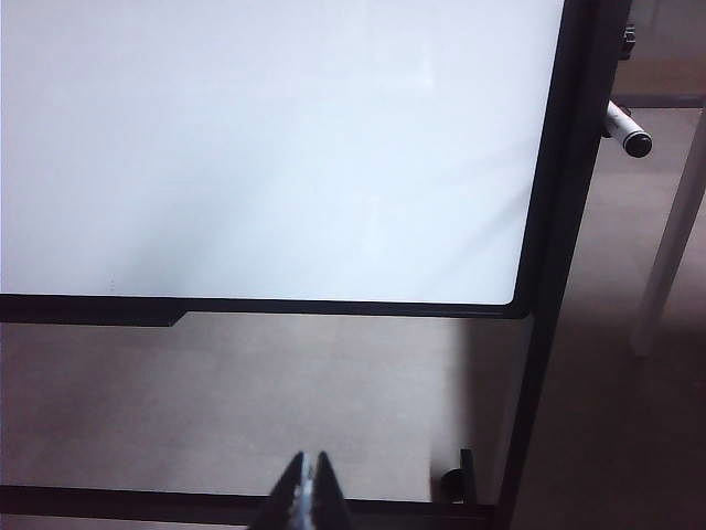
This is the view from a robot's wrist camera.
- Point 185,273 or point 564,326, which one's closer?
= point 185,273
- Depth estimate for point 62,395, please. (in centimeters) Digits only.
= 133.8
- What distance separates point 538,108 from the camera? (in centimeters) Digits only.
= 35.7
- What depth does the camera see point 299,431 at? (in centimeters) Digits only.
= 120.1
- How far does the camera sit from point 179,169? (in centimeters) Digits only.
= 40.6
